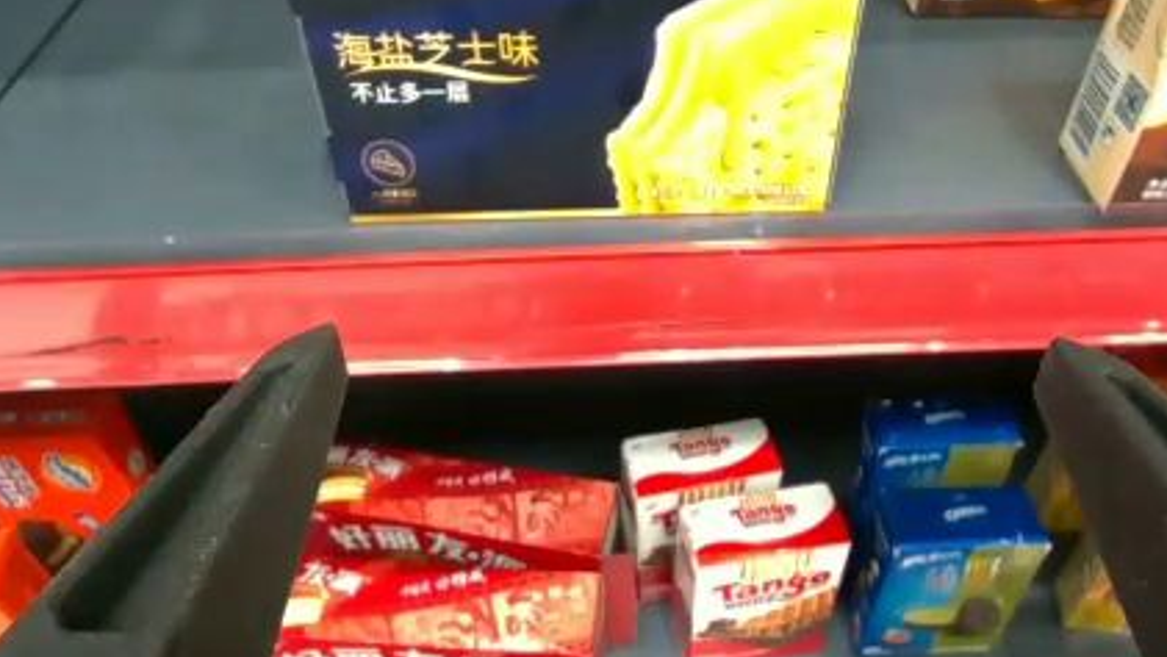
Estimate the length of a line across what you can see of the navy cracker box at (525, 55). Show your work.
True size ~ 16.5 cm
Edge pixels: (309, 55), (852, 55)
Size in pixels = 852 - 309 = 543 px
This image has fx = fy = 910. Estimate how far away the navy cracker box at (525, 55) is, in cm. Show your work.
Distance = focal length * true size / size in pixels = 910 * 16.5 / 543 = 27.7 cm
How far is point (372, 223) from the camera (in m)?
0.310
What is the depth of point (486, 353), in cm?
32.7
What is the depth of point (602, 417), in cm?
71.7
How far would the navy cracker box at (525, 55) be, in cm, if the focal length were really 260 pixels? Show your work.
Distance = focal length * true size / size in pixels = 260 * 16.5 / 543 = 7.9 cm
